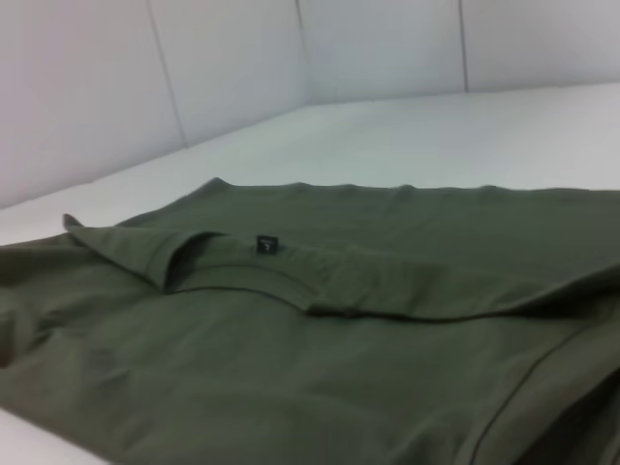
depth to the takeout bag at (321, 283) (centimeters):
Not in view.
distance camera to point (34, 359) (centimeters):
38
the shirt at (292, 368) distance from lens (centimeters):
32
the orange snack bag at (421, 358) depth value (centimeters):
Orange snack bag not visible.
